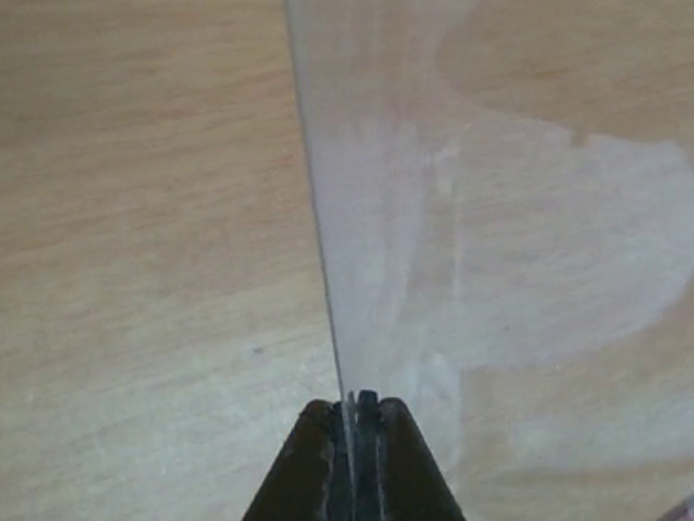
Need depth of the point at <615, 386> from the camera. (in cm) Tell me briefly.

The camera sees the point at <615, 386> at a depth of 25.4 centimeters.

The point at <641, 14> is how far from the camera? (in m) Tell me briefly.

From where the picture was taken, the point at <641, 14> is about 0.225 meters away.

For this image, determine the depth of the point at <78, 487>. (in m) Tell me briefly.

Measured from the camera, the point at <78, 487> is 0.164 meters away.

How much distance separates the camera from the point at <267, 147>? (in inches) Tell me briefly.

The point at <267, 147> has a depth from the camera of 6.6 inches.

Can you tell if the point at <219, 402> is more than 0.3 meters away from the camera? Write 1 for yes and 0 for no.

0

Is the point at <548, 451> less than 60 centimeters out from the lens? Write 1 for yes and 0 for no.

1

